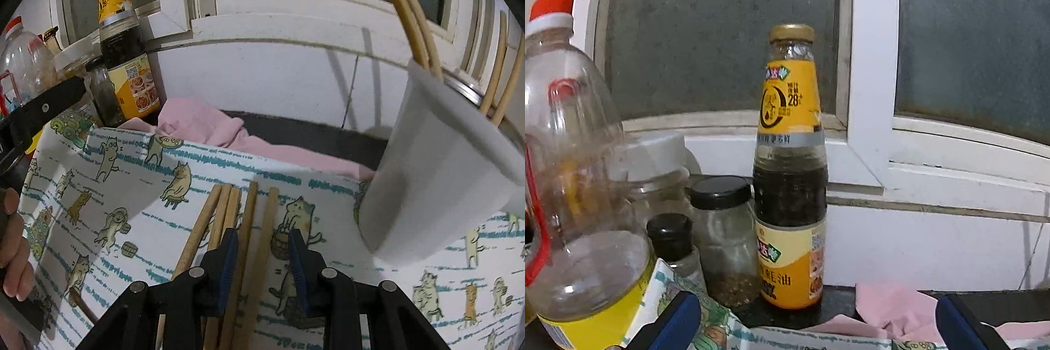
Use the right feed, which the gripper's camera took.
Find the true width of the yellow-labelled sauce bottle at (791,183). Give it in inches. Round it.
2 in.

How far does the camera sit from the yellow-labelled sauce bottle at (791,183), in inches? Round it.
8 in.

